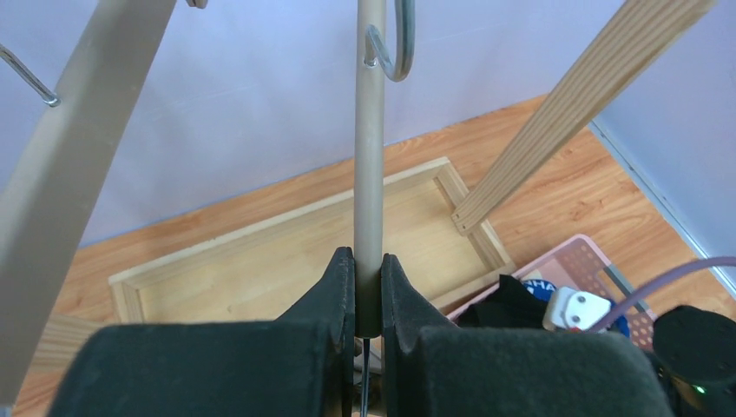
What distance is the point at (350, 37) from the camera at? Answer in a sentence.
From the lens, the point at (350, 37) is about 18.9 inches away.
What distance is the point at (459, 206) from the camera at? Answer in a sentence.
From the lens, the point at (459, 206) is about 25.1 inches away.
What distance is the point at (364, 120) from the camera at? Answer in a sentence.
From the lens, the point at (364, 120) is about 4.8 inches away.
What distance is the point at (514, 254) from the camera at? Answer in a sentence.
From the lens, the point at (514, 254) is about 26.2 inches away.
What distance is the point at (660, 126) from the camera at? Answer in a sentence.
From the lens, the point at (660, 126) is about 30.5 inches away.
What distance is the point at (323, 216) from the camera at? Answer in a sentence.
From the lens, the point at (323, 216) is about 25.2 inches away.
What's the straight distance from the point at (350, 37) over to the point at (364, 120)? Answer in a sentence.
The real-world distance between the point at (350, 37) and the point at (364, 120) is approximately 16.0 inches.
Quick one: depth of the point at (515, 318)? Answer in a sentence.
The point at (515, 318) has a depth from the camera of 20.1 inches.
